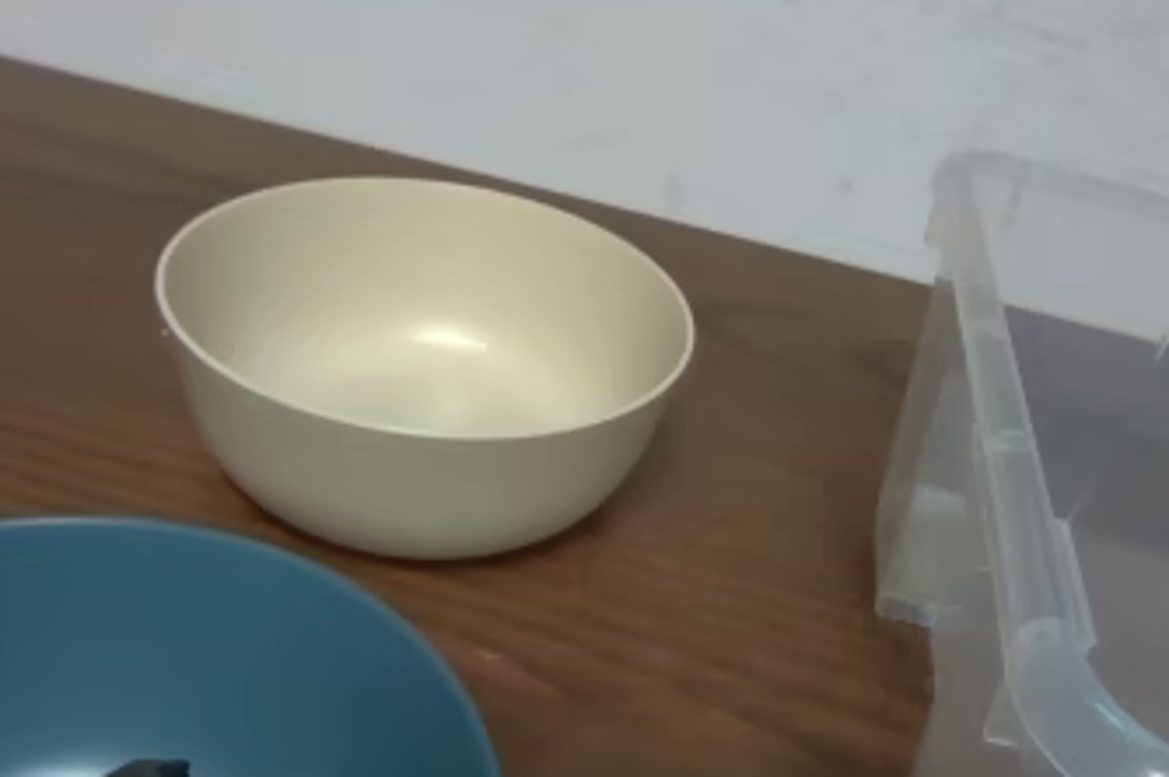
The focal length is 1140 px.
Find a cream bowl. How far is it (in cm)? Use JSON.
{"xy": [435, 341], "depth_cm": 43.9}
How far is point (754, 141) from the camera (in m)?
0.583
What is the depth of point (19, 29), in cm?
59.6
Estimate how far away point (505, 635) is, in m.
0.335
